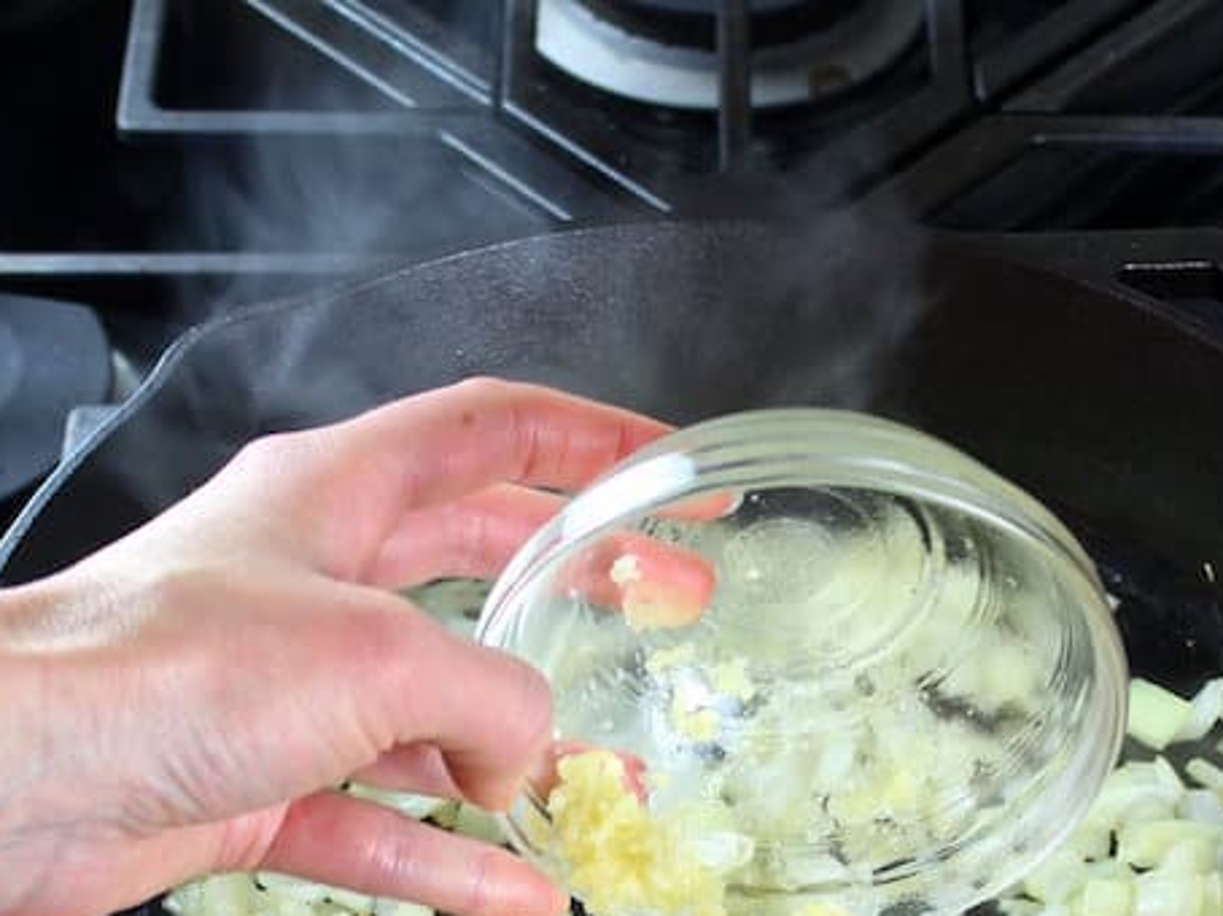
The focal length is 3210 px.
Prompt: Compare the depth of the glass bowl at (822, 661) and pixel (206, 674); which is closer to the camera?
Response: pixel (206, 674)

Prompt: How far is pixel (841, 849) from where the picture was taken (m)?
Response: 0.562 metres

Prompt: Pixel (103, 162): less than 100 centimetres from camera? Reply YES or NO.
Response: YES

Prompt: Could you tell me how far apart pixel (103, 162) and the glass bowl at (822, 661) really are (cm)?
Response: 25.6 centimetres

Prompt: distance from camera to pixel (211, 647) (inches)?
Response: 18.0 inches

